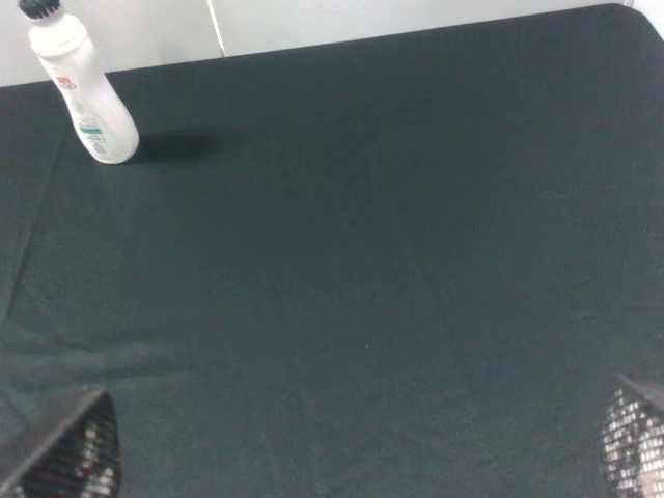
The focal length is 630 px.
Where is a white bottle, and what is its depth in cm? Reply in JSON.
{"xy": [83, 99], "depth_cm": 49.9}
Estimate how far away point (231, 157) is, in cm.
55.7
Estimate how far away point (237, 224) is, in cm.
50.6
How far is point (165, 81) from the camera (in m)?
0.63
